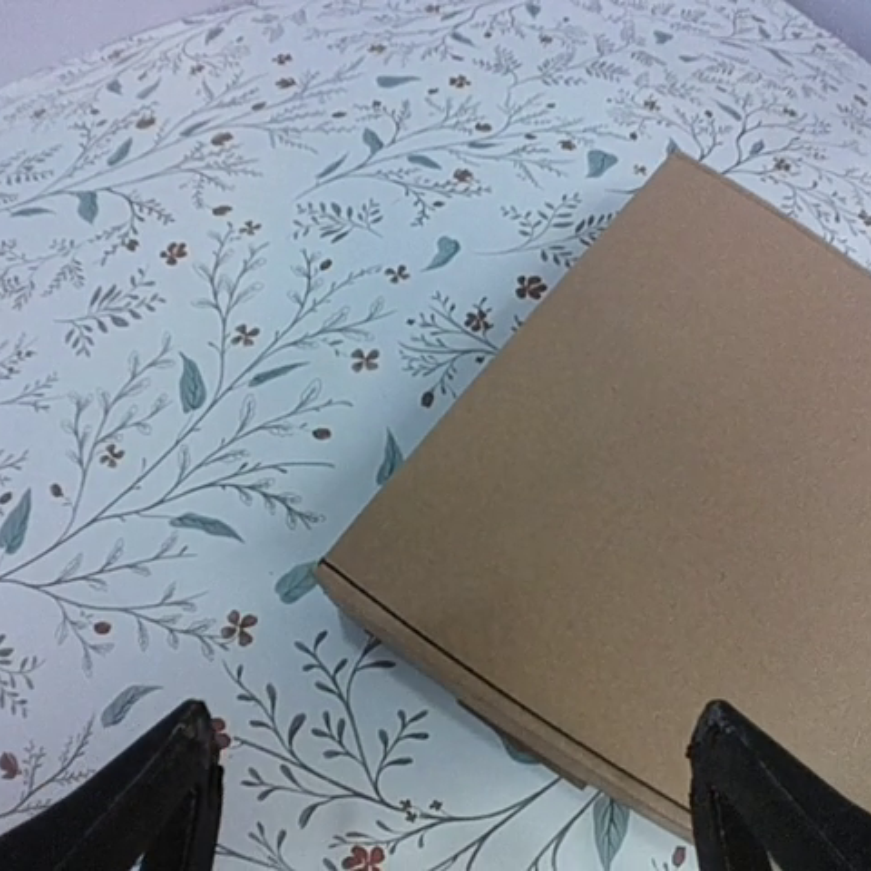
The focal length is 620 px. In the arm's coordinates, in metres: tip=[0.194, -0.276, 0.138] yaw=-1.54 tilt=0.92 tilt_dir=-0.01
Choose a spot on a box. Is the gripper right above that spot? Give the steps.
Box: pixel (726, 479)
Where the gripper would land: (433, 735)
Error right in the picture ≈ 0.095 m
Error up in the picture ≈ 0.079 m
Picture right, in the arm's axes = (cos(yaw), sin(yaw)) = (cos(-1.54), sin(-1.54)) = (0.031, -1.000)
Picture up, in the arm's axes = (-sin(yaw), cos(yaw)) = (1.000, 0.031)
Move = error right × picture right + error up × picture up = 0.095 × (0.031, -1.000) + 0.079 × (1.000, 0.031) = (0.082, -0.093) m
New position = tip + move = (0.194, -0.276) + (0.082, -0.093) = (0.276, -0.369) m
Distance to move = √(0.082² + (-0.093)²) = 0.124 m
Lined up (within 0.02 m)? 0.124 ≥ 0.02, so no
